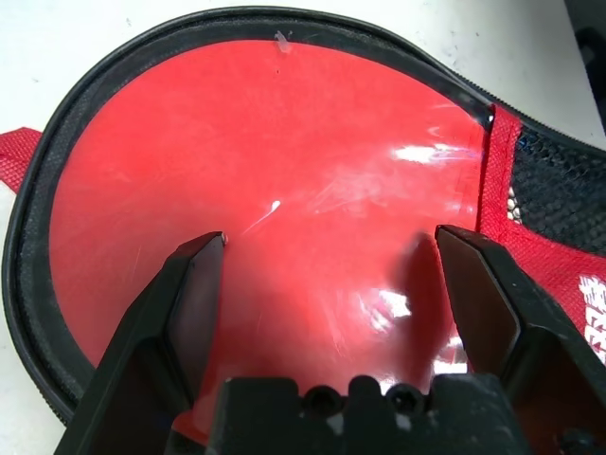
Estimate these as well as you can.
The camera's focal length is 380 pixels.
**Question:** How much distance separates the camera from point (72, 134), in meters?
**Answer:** 0.133 meters

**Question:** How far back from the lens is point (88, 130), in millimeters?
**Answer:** 135 millimeters

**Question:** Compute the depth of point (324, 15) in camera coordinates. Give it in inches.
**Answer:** 6.2 inches

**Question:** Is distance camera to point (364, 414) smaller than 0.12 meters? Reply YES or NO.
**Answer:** YES

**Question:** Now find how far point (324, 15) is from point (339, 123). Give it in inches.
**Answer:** 2.0 inches

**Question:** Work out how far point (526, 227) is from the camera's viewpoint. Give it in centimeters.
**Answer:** 13.8 centimeters

